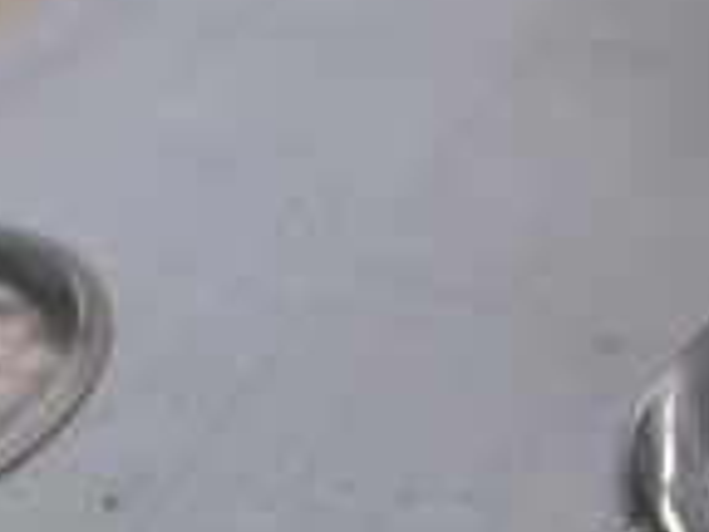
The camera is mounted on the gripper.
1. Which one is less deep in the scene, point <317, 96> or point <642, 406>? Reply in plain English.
Point <642, 406>.
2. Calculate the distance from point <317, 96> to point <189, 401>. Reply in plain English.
I'd say 19.2 cm.
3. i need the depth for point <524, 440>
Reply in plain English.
That's 28.6 cm.
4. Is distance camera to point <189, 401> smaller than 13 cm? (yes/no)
No.
